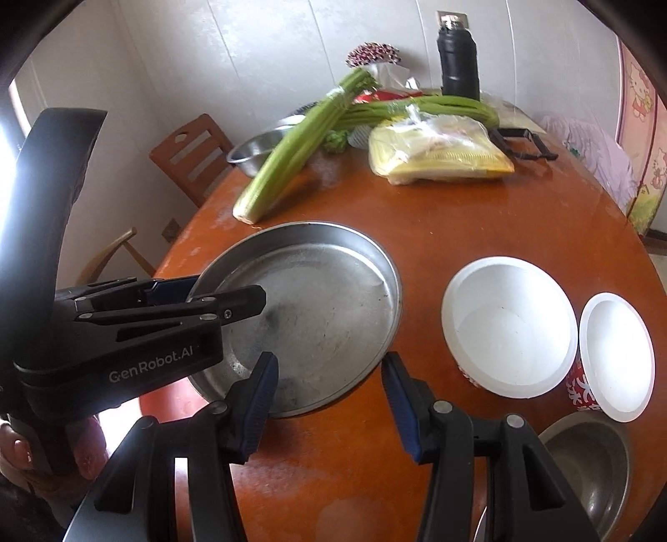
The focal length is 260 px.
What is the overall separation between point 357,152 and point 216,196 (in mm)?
306

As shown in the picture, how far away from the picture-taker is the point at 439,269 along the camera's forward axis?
0.786 ft

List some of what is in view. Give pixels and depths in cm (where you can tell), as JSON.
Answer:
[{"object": "steel bowl", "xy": [584, 462]}, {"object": "bagged yellow pack", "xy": [437, 153], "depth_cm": 28.7}, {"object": "round brown table", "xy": [479, 217], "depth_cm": 26.7}, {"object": "black flask", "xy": [456, 63]}]

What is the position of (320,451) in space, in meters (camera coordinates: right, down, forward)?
(-0.008, 0.122, 0.167)

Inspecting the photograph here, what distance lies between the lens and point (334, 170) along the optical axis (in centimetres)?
40.8

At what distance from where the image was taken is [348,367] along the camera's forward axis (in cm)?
12.5

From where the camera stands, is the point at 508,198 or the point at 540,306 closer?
the point at 540,306

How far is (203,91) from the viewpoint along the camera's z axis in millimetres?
803

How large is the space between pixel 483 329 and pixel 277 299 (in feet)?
0.539

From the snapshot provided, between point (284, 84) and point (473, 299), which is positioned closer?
point (473, 299)

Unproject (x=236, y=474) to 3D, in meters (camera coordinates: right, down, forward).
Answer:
(-0.079, 0.154, 0.164)

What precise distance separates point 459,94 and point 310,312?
0.665 m

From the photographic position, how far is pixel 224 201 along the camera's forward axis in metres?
0.451

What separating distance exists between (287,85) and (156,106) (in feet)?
2.315

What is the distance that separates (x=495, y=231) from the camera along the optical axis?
0.249 m

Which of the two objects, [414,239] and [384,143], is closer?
[414,239]

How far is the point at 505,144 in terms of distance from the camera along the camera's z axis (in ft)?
1.128

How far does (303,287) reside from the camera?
164mm
